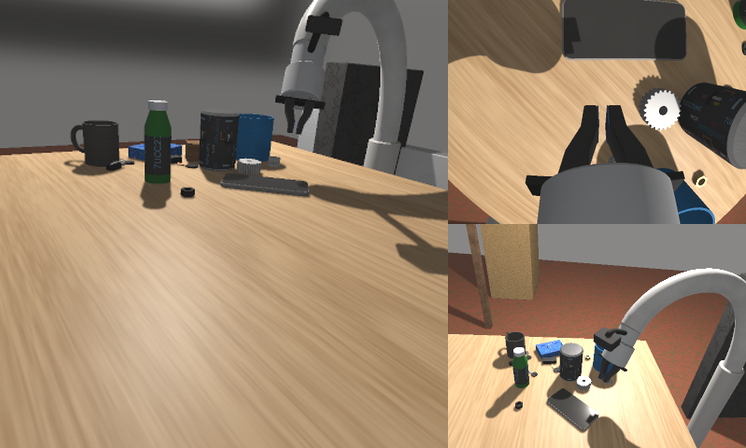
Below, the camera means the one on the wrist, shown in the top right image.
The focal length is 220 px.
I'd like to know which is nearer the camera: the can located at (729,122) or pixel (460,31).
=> The can located at (729,122)
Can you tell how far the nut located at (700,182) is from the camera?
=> 29.6cm
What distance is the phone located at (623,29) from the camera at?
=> 22.6cm
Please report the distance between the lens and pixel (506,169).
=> 26.2cm
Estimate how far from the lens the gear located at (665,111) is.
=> 24.6cm
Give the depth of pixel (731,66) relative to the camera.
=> 26.1cm
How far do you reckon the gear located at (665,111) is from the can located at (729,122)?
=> 9.0cm
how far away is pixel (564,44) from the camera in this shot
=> 22.4cm
